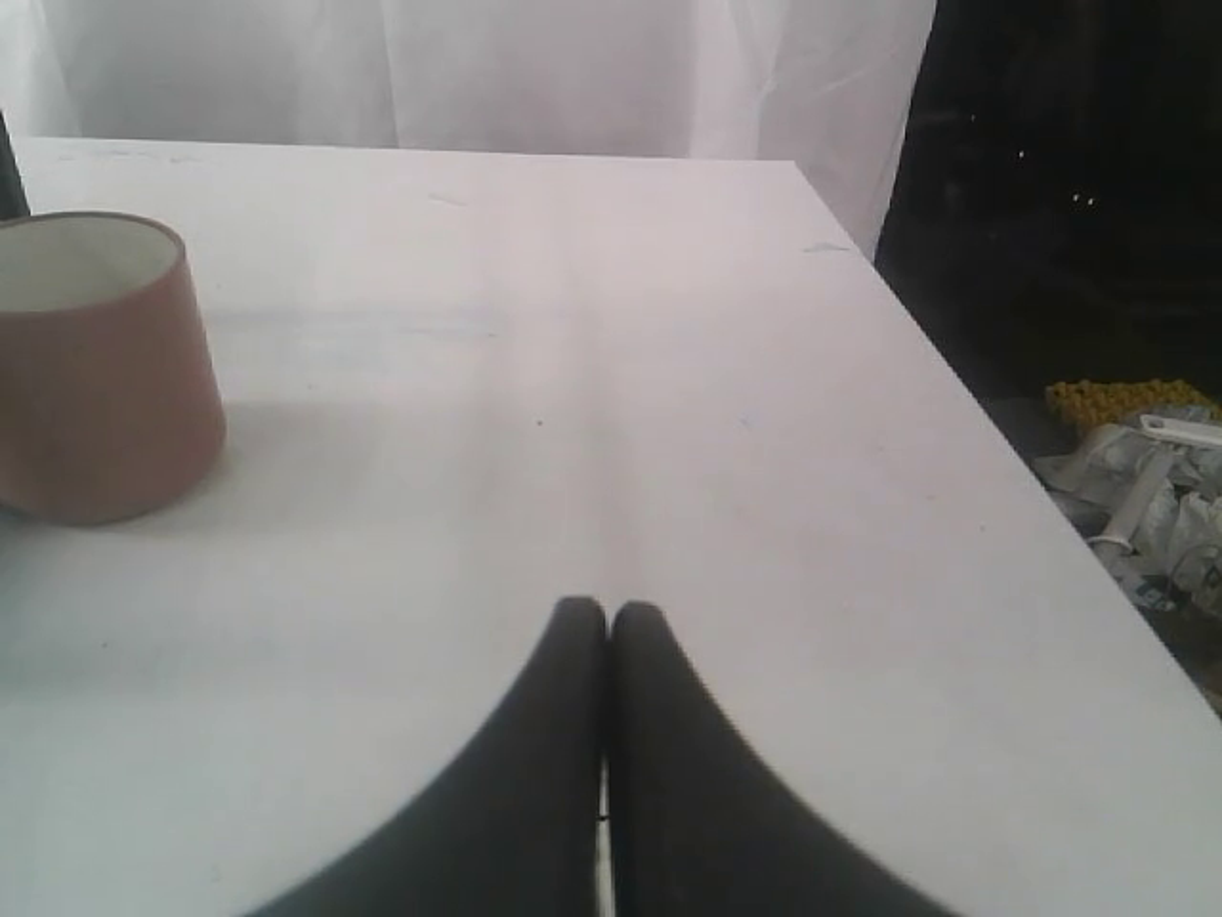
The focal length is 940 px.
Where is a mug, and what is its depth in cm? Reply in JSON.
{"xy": [111, 419], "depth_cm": 32.3}
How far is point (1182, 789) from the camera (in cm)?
27.7
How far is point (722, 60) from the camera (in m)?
0.763
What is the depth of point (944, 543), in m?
0.360
